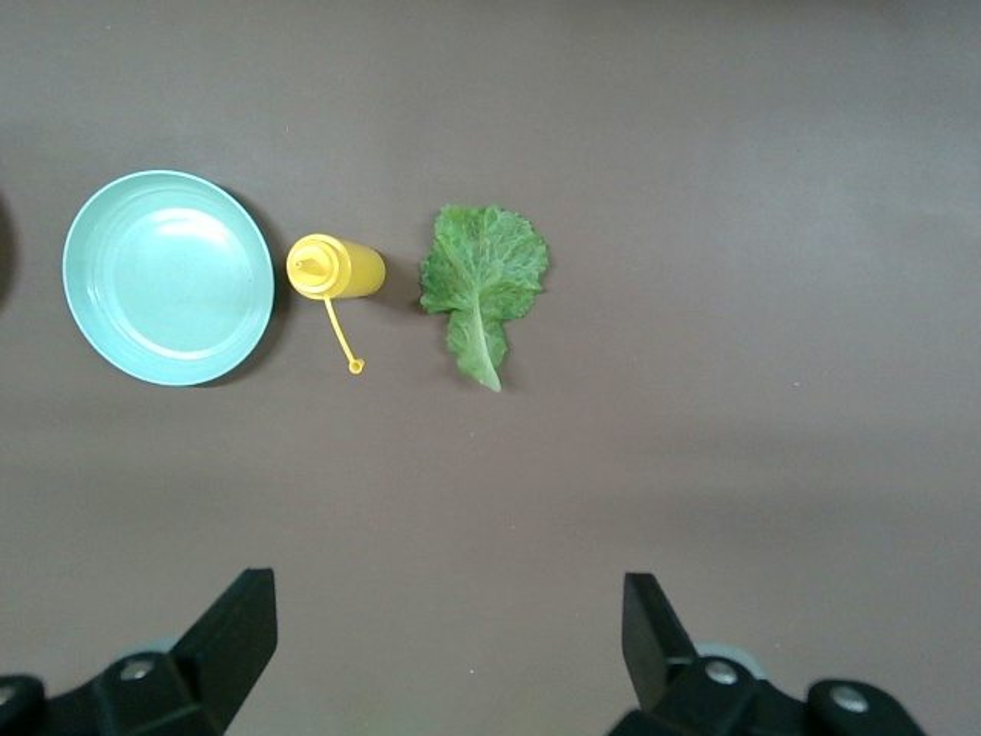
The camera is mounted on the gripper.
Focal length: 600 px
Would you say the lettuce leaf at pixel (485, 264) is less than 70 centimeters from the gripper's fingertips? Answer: Yep.
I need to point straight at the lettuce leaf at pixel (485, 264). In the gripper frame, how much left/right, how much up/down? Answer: Right: 0.6 centimeters and up: 11.2 centimeters.
